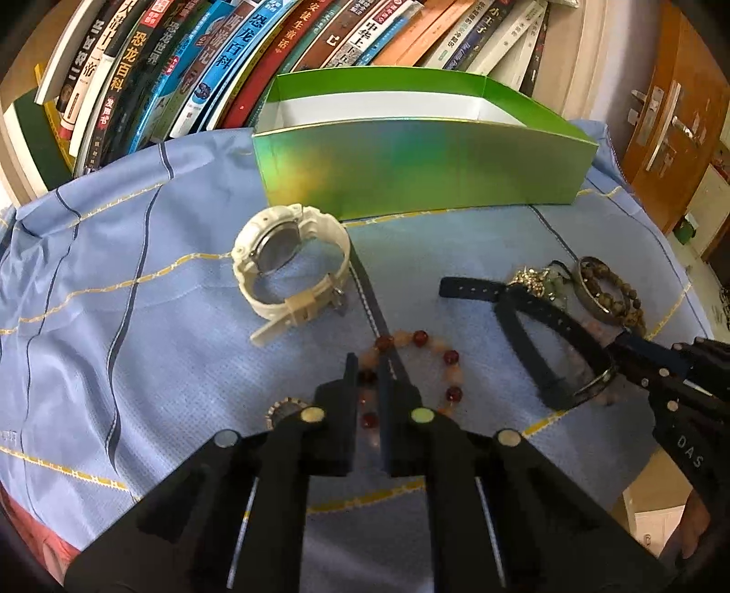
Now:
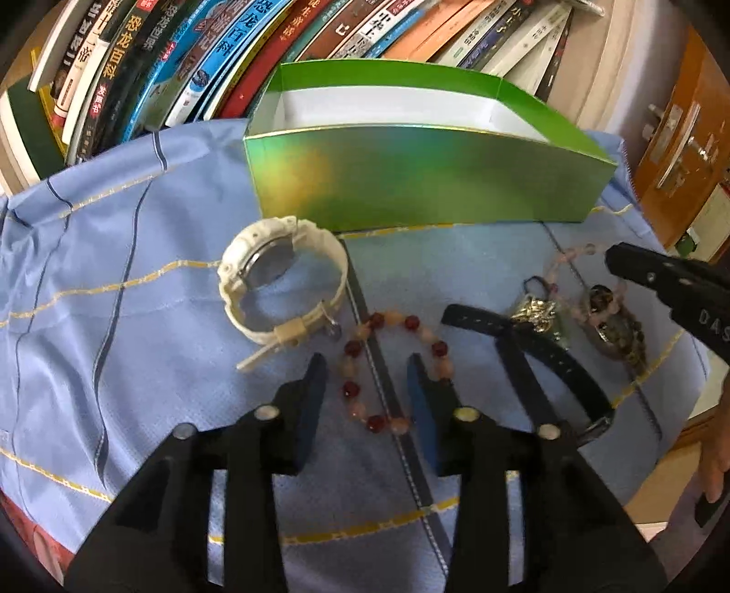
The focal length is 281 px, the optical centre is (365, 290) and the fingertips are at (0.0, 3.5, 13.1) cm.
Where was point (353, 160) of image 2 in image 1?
[353, 153]
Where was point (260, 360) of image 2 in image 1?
[272, 331]
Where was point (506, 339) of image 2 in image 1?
[502, 304]
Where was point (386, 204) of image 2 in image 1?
[384, 193]
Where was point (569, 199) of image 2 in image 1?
[556, 182]
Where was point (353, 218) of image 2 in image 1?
[353, 207]
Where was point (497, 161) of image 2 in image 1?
[486, 150]
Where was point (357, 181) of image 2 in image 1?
[357, 173]
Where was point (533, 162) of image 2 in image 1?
[520, 148]
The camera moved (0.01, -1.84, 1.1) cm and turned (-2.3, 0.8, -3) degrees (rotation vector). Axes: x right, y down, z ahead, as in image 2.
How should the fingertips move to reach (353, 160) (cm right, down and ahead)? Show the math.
Match in image 1: (353, 153)
Lens distortion: too large to triangulate
Depth ≈ 12.8 cm
Right of the camera ≈ -0.6 cm
Down from the camera ≈ -6.4 cm
Offset = (right, down, depth) − fingertips = (-0.6, -6.4, 12.8) − (0.0, 3.5, 13.1) = (-0.6, -9.9, -0.3) cm
Would the fingertips close on that exact spot? no
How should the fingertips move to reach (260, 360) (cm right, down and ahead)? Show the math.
Match in image 1: (272, 331)
Lens distortion: small
Without the rotation = (272, 331) rotated by (2.3, -0.8, 3) degrees = (266, 315)
Parallax in y = 315 − 360 = -45 px
Pixels from centre = 315 − 290 = 25 px
Depth = (focal length × move down − pixels from centre × move ahead) ÷ parallax = (281 × (-1.84) − 25 × 1.1) ÷ (-45) = (-517.04 − 27.5) ÷ (-45) = -544.54 ÷ (-45) = 12.1 cm
Right of the camera ≈ -4.9 cm
Down from the camera ≈ 3.2 cm
Offset = (right, down, depth) − fingertips = (-4.9, 3.2, 12.1) − (0.0, 3.5, 13.1) = (-4.9, -0.3, -1.0) cm
Would the fingertips close on that exact spot? maybe
